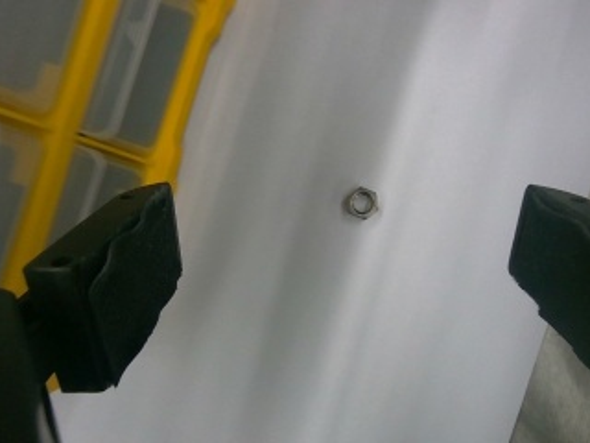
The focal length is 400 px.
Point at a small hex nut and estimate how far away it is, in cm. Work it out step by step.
Position in the image: (362, 202)
Edges: (351, 215), (373, 192)
Span in the image = √((373 - 351)² + (215 - 192)²) = 32 px
Physical span ≈ 2.2 cm
Depth = focal length × physical span / span in the image = 400 × 2.2 / 32 = 27.5 cm
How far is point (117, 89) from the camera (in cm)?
20.6
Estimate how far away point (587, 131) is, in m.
0.277
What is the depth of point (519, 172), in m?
0.281
